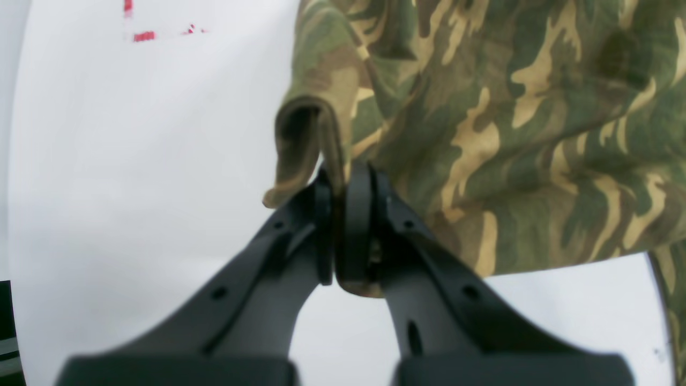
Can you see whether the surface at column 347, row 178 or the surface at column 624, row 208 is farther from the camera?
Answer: The surface at column 624, row 208.
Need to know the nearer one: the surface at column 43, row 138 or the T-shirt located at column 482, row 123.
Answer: The T-shirt located at column 482, row 123.
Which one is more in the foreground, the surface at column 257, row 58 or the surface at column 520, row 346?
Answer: The surface at column 520, row 346.
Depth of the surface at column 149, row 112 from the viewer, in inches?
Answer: 9.9 inches.
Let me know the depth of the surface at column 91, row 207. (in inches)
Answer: 10.1 inches.
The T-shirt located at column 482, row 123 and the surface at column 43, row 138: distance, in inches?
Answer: 15.6 inches.
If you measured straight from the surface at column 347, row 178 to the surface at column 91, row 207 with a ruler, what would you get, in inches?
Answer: 10.9 inches.
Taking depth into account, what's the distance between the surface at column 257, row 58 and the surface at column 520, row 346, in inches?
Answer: 9.8 inches.
